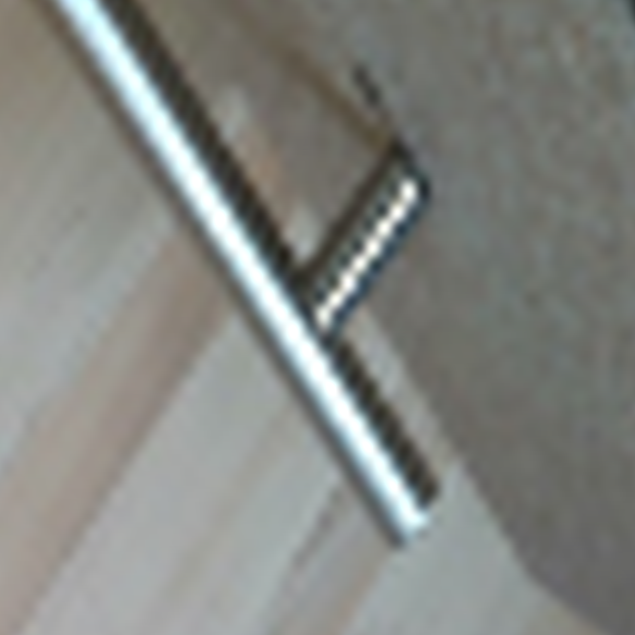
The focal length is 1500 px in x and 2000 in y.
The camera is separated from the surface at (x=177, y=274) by 560 millimetres.
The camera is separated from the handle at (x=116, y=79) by 237 millimetres.
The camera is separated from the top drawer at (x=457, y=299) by 281 millimetres.
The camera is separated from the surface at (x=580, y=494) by 288 millimetres.
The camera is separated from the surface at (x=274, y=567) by 580 millimetres.
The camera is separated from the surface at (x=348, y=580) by 592 millimetres.
